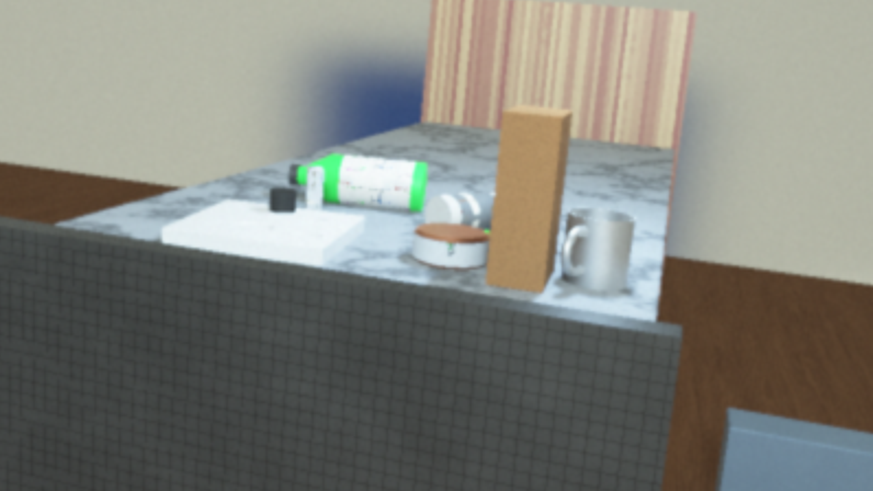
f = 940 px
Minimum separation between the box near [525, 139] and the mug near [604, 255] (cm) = 0.8 centimetres
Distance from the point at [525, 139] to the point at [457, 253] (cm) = 15.2 centimetres
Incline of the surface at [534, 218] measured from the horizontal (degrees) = 90 deg
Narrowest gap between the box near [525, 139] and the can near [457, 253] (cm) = 1.2 centimetres
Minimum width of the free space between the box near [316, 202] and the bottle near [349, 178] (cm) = 5.8 centimetres
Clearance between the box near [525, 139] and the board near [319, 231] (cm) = 17.0 centimetres
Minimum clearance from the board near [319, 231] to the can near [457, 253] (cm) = 7.9 centimetres
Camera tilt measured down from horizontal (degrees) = 13 deg
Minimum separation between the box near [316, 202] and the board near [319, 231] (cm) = 3.1 centimetres
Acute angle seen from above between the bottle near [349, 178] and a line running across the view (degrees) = 5 deg
